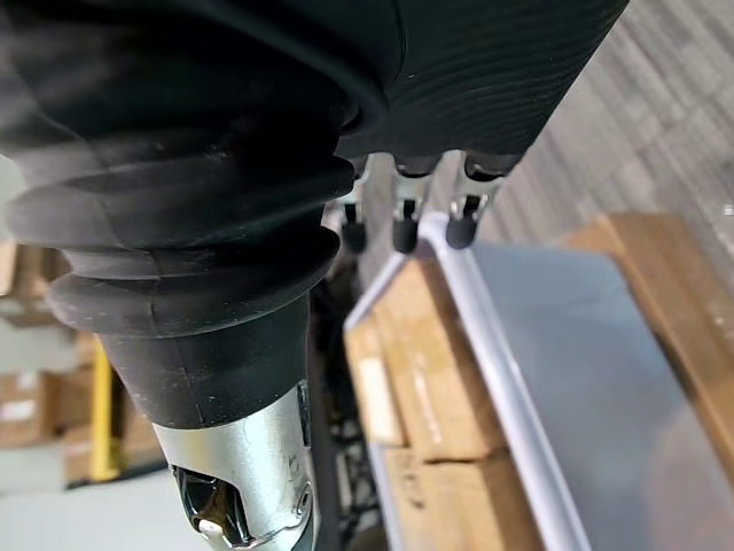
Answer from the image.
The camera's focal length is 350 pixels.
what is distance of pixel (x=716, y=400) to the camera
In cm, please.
50.6 centimeters
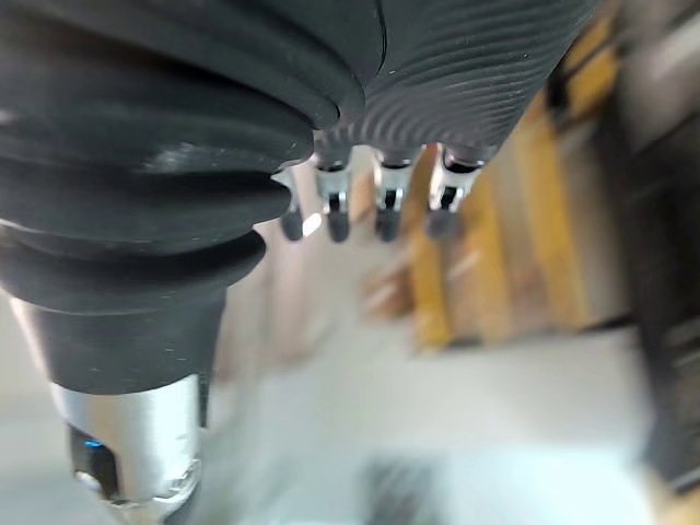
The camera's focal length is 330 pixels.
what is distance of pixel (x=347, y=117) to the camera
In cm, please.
8.7 centimeters
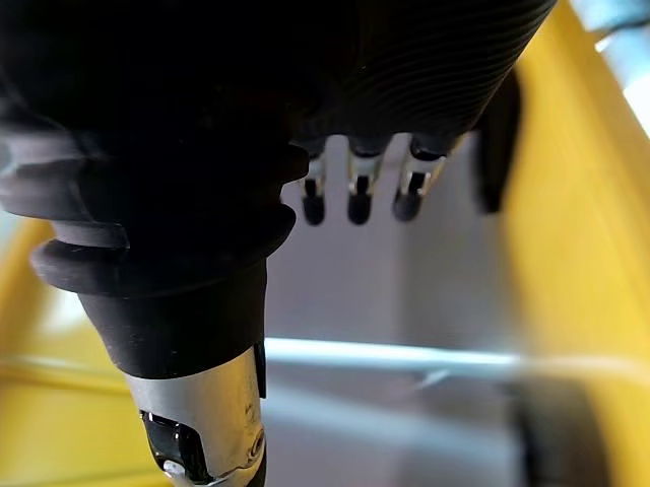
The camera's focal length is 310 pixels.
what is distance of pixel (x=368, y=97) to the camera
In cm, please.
8.2 centimeters
